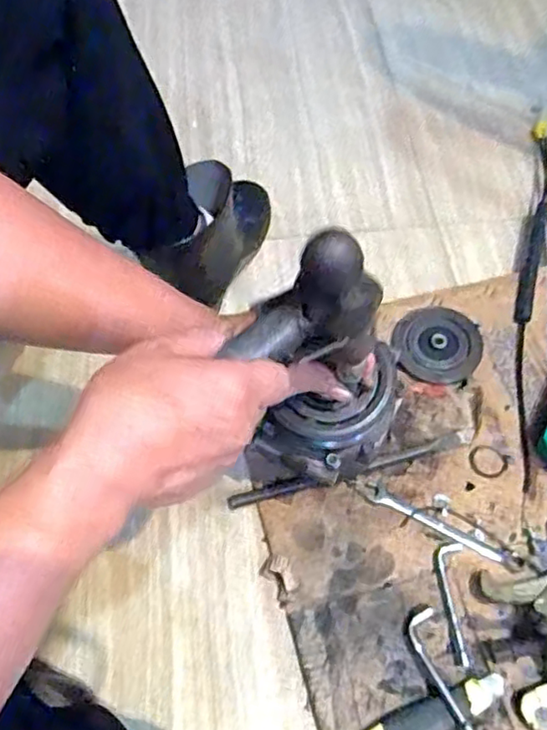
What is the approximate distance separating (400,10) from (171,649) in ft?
3.643

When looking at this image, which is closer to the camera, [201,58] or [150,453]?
[150,453]

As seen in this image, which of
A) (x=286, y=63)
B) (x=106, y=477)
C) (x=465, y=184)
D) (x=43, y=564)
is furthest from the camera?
(x=286, y=63)

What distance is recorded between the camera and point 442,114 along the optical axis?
3.476ft

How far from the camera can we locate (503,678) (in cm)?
58.7

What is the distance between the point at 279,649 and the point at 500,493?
11.50 inches

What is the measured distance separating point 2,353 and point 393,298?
495 millimetres

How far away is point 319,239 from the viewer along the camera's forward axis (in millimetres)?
331

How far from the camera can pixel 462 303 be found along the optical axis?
82.9 cm

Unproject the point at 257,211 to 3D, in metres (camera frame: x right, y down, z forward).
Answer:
(-0.022, -0.198, 0.846)

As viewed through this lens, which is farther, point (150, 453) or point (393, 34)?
point (393, 34)

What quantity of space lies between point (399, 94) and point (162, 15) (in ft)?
1.403

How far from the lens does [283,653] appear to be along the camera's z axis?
0.601 metres

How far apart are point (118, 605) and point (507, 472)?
444 mm

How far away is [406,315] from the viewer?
0.802 meters

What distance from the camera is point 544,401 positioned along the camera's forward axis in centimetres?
75.1

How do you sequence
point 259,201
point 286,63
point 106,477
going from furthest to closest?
point 286,63
point 259,201
point 106,477

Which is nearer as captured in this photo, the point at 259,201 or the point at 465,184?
the point at 259,201

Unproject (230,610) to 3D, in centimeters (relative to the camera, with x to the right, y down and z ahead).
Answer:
(-4.4, 24.9, 62.1)

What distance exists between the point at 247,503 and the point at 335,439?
0.181 m

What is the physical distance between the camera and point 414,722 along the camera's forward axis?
1.793 ft

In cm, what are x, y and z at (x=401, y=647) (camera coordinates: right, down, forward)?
(12.3, 27.4, 59.7)

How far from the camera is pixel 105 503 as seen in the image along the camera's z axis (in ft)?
0.950
